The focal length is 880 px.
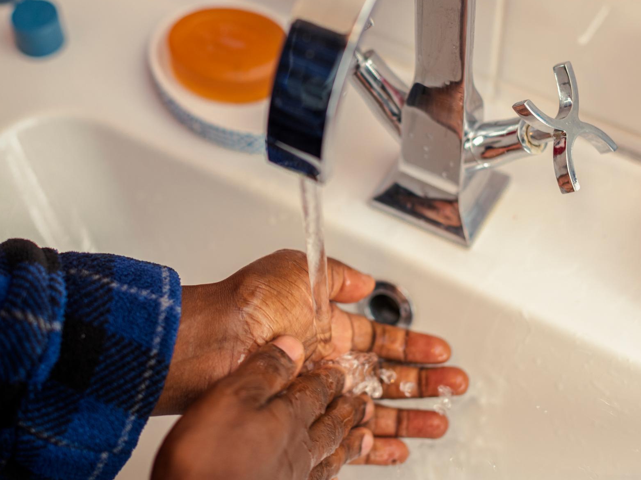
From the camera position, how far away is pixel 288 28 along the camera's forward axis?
1.23ft

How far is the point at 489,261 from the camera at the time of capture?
590 millimetres

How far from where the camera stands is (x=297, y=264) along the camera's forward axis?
1.88ft

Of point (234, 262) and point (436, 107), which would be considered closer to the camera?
point (436, 107)

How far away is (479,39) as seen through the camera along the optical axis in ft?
2.04

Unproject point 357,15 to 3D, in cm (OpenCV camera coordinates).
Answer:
(2, -9, 36)

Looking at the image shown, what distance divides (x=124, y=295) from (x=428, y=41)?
0.74 ft

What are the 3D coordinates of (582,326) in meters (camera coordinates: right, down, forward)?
(0.16, 0.05, 0.56)

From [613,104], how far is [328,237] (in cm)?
22

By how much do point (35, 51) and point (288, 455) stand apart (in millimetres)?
406

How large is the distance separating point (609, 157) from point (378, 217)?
0.17 m

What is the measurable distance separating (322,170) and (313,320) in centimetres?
21

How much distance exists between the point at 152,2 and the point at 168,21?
6 centimetres

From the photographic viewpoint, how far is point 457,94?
0.52 meters

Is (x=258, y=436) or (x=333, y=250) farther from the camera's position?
(x=333, y=250)

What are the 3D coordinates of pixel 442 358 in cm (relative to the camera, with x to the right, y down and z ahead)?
(9, 8, 62)

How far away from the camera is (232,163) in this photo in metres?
0.64

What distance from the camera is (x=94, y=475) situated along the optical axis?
19.8 inches

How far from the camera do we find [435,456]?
0.64 m

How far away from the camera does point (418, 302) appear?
0.62 m
